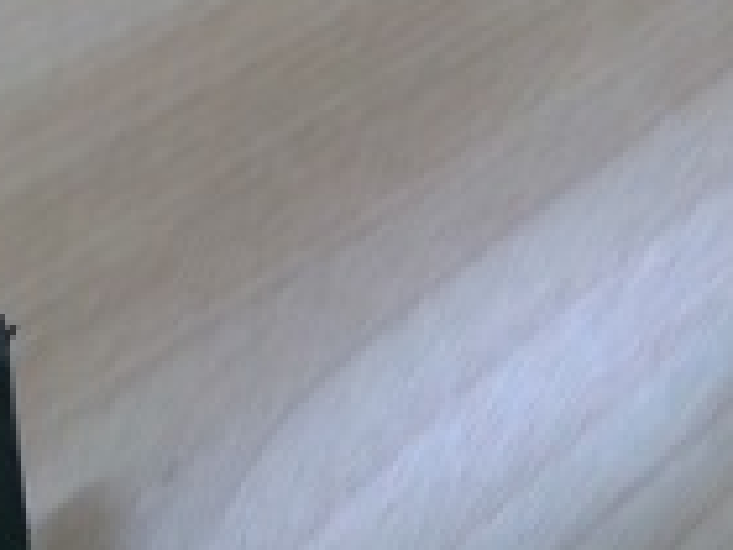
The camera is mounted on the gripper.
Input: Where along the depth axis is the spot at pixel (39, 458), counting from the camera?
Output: Approximately 11.5 centimeters.
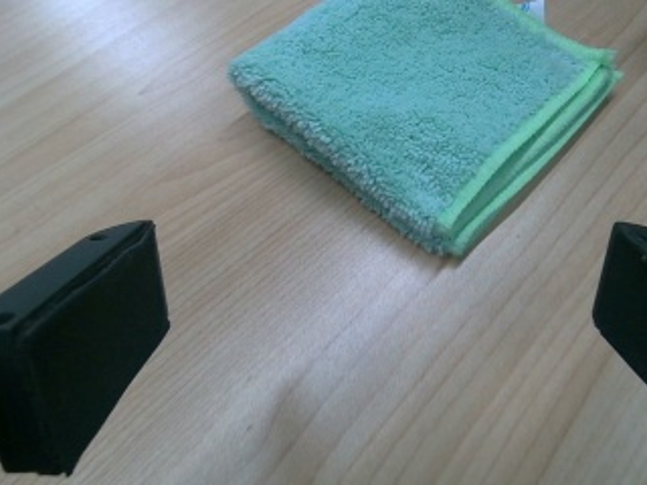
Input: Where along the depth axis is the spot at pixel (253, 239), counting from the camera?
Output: Approximately 17.8 centimeters.
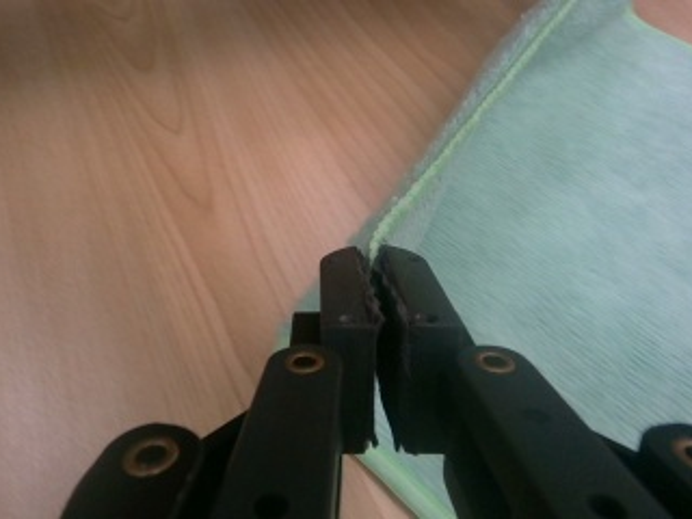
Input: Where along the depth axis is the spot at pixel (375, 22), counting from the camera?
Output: Approximately 23.2 centimeters.
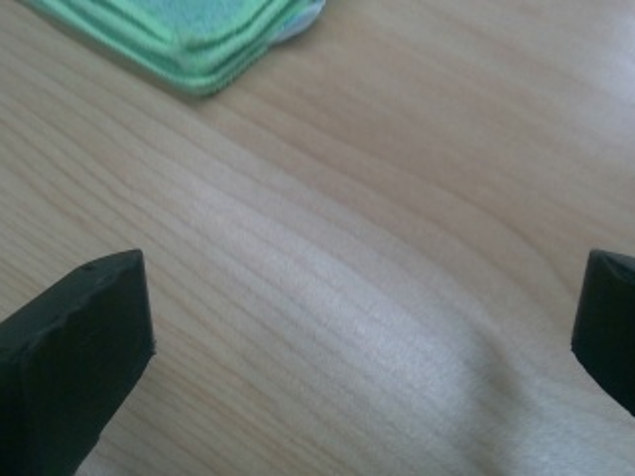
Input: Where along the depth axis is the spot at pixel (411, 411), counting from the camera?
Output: Approximately 11.2 centimeters.
